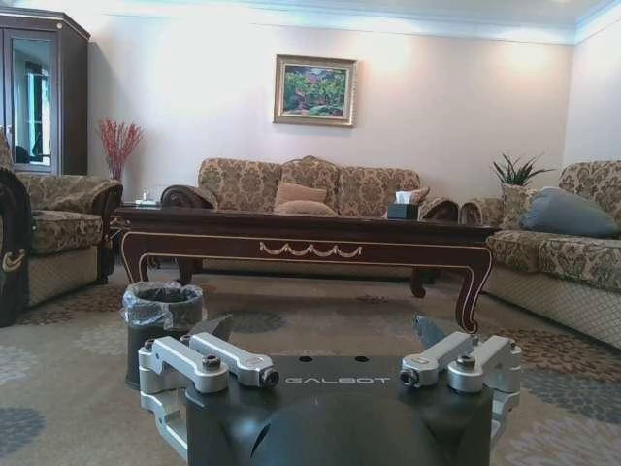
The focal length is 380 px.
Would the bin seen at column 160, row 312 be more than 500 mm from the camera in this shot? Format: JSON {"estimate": true}
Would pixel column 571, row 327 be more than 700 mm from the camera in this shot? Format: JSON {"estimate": true}
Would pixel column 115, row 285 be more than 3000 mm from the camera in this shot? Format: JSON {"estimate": false}
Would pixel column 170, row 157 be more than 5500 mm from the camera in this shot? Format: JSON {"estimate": false}
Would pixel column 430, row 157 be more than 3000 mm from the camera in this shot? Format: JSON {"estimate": true}
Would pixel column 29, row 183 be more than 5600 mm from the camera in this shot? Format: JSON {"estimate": false}
